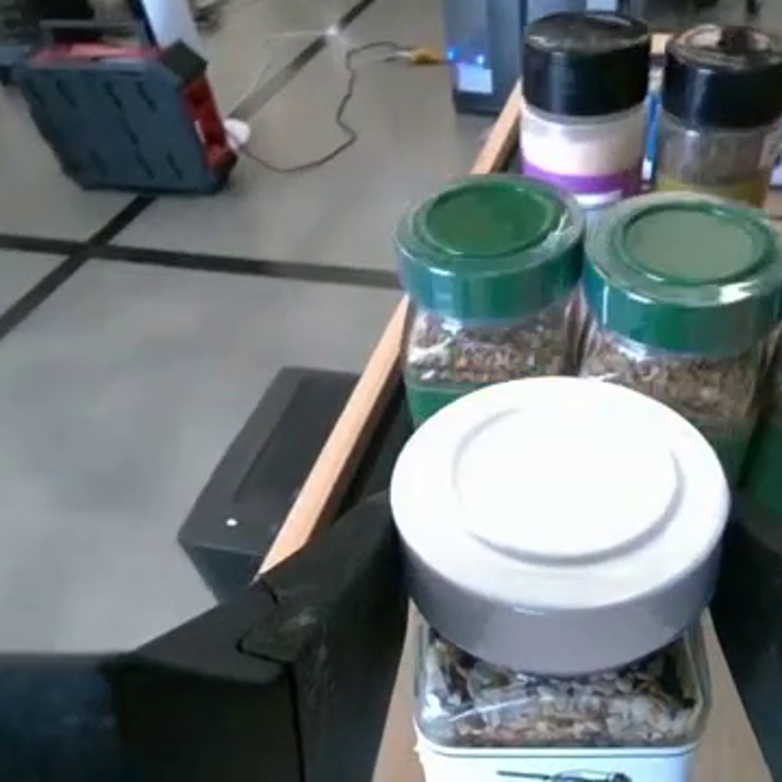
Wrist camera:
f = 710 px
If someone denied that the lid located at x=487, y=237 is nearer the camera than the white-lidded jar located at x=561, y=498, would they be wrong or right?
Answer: Right
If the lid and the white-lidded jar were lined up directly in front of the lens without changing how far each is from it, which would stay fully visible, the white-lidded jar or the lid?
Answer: The white-lidded jar
